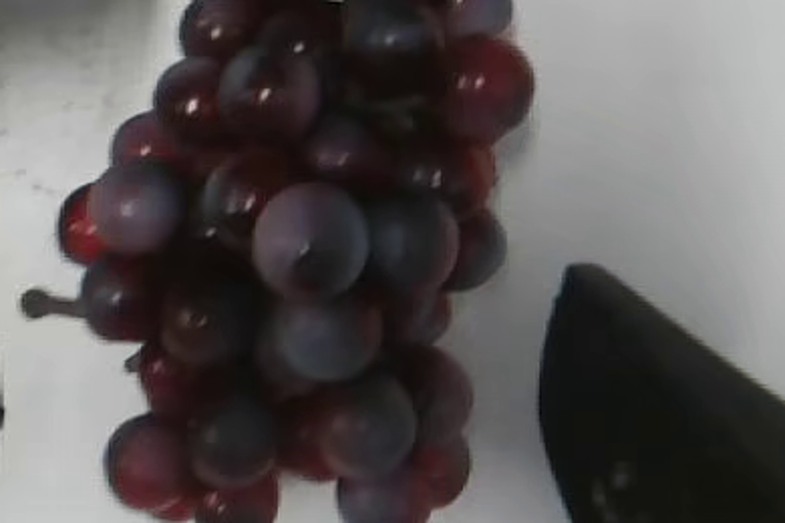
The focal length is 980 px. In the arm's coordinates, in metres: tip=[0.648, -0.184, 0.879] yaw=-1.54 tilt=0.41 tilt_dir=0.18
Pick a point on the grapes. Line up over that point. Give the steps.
Grapes: at (325, 165)
Going straight down, the gripper lands at: (288, 308)
Error right in the picture ≈ 0.006 m
Error up in the picture ≈ 0.022 m
Picture right, in the arm's axes = (cos(yaw), sin(yaw)) = (cos(-1.54), sin(-1.54)) = (0.031, -1.000)
Picture up, in the arm's axes = (-sin(yaw), cos(yaw)) = (1.000, 0.031)
Move = error right × picture right + error up × picture up = 0.006 × (0.031, -1.000) + 0.022 × (1.000, 0.031) = (0.022, -0.005) m
Goal = tip + move = (0.648, -0.184) + (0.022, -0.005) = (0.670, -0.189) m
Distance to move = √(0.022² + (-0.005)²) = 0.023 m
Lined up before the move (within 0.02 m)? 0.023 ≥ 0.02, so no
